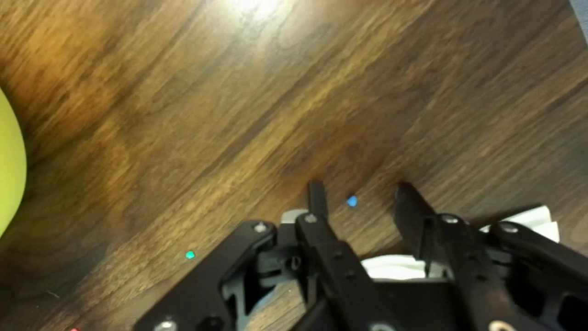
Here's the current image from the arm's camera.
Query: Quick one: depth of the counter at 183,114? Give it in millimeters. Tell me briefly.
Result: Approximately 163 millimetres.
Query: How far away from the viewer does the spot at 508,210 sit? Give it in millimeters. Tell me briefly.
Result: That's 169 millimetres.
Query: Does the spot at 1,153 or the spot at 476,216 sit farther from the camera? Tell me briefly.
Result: My answer is the spot at 476,216.
